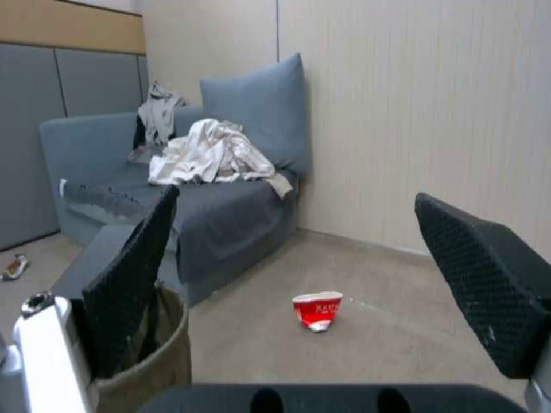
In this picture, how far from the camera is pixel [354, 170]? Close to 132.7 centimetres.
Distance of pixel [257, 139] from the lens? It's about 140.6 centimetres away.
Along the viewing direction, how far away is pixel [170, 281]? Its depth is about 103.1 centimetres.
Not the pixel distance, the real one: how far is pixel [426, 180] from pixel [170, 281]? Around 105.8 centimetres, point to point.
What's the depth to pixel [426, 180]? Roughly 115.9 centimetres from the viewpoint.
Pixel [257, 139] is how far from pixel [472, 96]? 90.1 centimetres or so.
